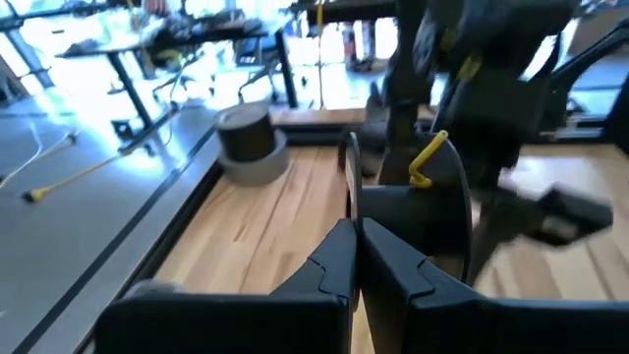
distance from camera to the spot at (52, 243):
190.5 centimetres
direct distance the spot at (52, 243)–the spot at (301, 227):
211.5 centimetres
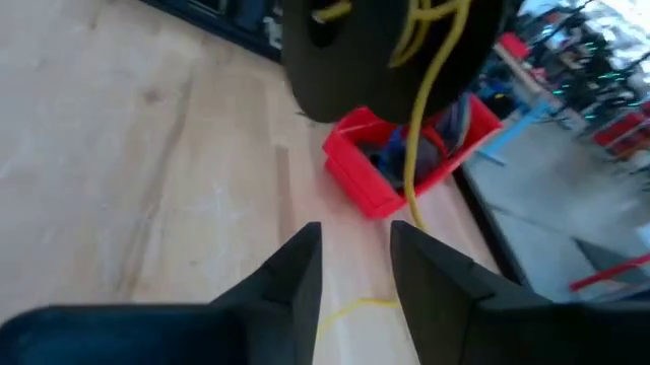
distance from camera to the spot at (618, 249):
347.4 centimetres
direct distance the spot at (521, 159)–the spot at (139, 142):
423.8 centimetres
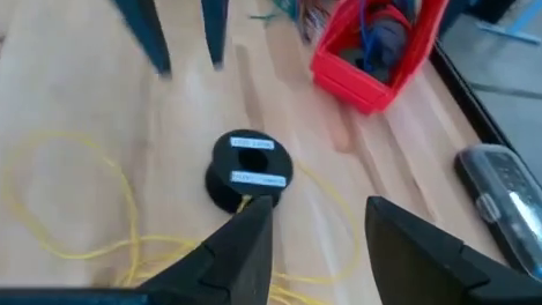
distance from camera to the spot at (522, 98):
237.9 centimetres
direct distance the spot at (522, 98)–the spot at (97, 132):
276.8 centimetres
